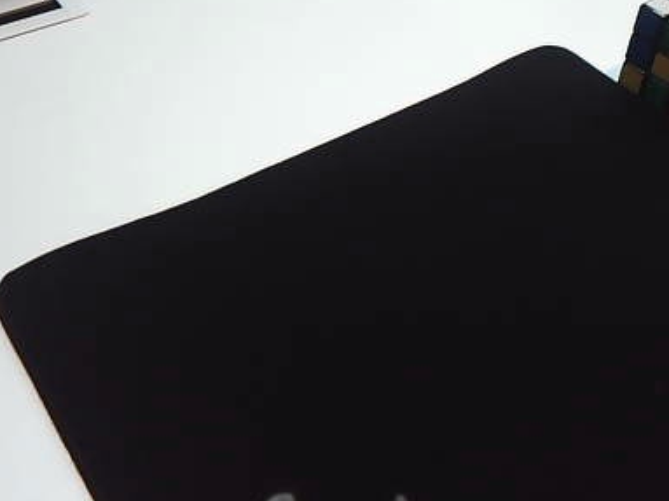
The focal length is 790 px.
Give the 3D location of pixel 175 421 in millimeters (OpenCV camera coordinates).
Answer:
(-64, 69, 335)

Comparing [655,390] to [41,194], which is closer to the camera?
[655,390]

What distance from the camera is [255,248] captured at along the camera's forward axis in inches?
15.58

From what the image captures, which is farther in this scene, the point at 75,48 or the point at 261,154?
the point at 75,48

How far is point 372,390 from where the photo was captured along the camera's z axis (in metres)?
0.341

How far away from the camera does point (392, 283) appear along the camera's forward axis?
1.242ft

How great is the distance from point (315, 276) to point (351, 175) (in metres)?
0.073

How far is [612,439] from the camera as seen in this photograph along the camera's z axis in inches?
12.65

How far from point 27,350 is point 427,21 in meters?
0.328

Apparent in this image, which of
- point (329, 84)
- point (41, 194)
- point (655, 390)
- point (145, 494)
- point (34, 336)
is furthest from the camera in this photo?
point (329, 84)

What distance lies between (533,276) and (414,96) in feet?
0.510

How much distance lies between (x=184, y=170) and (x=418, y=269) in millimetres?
144

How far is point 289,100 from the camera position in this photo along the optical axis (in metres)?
0.479

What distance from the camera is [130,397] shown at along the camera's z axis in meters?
0.344

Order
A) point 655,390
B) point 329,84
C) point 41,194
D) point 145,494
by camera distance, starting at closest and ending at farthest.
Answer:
1. point 145,494
2. point 655,390
3. point 41,194
4. point 329,84

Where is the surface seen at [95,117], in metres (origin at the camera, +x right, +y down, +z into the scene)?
(-0.136, -0.076, 0.470)

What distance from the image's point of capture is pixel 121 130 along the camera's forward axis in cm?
46.2

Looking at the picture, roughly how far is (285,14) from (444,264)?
24.5cm

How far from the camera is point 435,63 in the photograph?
503mm

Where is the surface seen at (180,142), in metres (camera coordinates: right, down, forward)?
(-0.086, -0.061, 0.454)

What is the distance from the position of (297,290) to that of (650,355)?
164 millimetres

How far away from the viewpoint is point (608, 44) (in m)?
0.515

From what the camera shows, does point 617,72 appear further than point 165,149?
Yes
